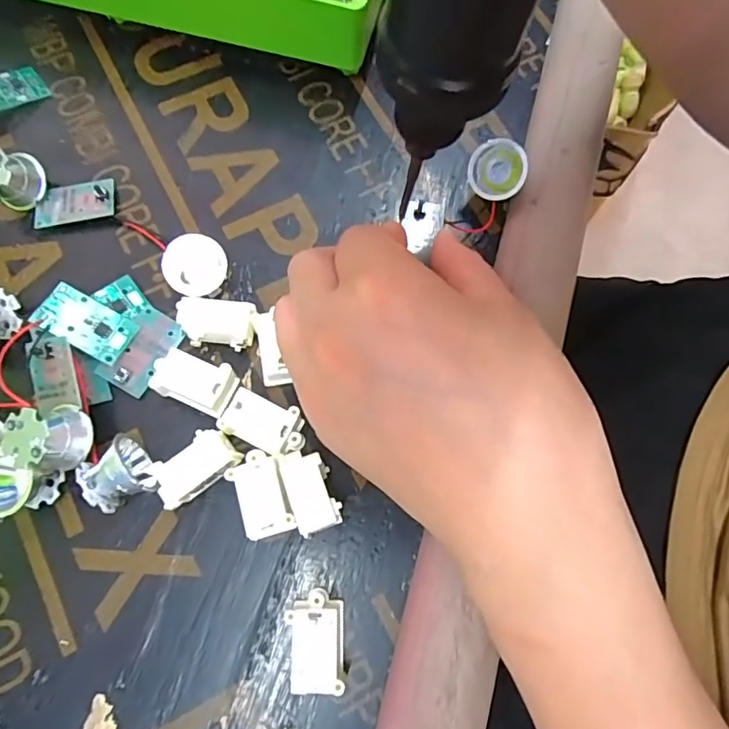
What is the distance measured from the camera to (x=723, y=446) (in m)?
0.246

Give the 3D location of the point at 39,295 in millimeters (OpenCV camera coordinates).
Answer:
(-130, -28, 208)

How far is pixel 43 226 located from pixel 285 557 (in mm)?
165

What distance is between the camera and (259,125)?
0.766 feet

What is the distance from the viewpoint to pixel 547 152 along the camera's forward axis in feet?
0.725

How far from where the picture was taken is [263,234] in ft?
0.719

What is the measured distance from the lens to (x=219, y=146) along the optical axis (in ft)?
0.756

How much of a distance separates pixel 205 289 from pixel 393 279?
8.8 centimetres

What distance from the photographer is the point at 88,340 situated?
19.2 cm

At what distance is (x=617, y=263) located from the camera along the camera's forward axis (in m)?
1.054

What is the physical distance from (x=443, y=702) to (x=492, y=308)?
0.123m

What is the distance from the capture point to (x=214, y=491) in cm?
18.7

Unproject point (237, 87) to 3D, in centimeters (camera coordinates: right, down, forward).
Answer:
(-5.8, -12.7, 23.8)

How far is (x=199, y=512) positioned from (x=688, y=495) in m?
0.222

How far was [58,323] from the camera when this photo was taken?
0.190m

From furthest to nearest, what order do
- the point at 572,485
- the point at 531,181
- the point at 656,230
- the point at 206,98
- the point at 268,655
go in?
the point at 656,230
the point at 206,98
the point at 531,181
the point at 268,655
the point at 572,485

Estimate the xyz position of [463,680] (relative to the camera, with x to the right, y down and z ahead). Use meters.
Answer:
(0.031, 0.100, 0.164)

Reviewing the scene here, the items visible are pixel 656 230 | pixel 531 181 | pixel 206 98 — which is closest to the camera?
pixel 531 181

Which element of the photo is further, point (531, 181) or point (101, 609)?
point (531, 181)

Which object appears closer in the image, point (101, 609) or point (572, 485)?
point (572, 485)

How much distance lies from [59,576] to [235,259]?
0.435 ft

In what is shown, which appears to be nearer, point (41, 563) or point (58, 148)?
point (41, 563)

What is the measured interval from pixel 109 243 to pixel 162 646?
155mm
